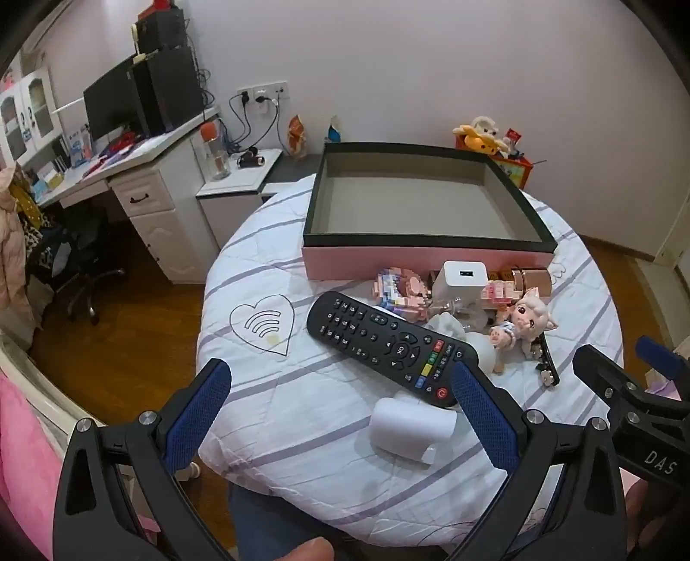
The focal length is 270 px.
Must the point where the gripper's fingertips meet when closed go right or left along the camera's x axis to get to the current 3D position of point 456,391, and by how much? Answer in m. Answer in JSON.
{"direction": "right", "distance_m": 0.052}

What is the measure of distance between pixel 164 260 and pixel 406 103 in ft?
4.41

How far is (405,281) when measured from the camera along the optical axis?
0.25 meters

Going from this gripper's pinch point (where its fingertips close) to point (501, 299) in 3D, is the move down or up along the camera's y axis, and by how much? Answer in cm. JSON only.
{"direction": "up", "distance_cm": 2.1}

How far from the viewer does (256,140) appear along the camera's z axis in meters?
1.15

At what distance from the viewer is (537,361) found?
7.87 inches

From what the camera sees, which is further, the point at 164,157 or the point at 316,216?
the point at 164,157

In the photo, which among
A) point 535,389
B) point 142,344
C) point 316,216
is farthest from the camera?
point 142,344

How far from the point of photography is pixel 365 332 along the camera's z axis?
202 millimetres

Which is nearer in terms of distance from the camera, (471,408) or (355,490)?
(471,408)

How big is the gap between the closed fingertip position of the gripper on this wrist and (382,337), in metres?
0.07

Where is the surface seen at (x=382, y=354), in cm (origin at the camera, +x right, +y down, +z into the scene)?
(3.2, 5.1, 18.7)

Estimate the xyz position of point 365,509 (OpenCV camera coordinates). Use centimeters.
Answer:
(1.9, 16.4, 14.2)

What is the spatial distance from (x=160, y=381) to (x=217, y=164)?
0.97 meters

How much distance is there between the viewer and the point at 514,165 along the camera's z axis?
871 mm

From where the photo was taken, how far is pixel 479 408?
0.08 meters

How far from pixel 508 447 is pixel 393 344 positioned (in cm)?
13.0

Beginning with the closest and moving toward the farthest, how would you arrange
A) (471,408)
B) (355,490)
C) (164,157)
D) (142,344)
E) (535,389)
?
1. (471,408)
2. (355,490)
3. (535,389)
4. (164,157)
5. (142,344)

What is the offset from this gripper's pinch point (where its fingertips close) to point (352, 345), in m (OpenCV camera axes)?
(0.011, 0.013, 0.074)

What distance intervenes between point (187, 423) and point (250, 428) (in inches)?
5.47

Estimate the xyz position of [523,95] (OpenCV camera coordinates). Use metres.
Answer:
(0.873, -0.892, 0.784)

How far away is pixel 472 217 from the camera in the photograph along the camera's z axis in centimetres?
33.6

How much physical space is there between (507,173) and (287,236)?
1.08 meters

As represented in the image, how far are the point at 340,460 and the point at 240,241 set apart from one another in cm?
27.5

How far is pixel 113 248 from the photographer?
1.47m

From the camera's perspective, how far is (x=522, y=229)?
29.0 centimetres

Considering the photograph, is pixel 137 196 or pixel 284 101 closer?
pixel 137 196
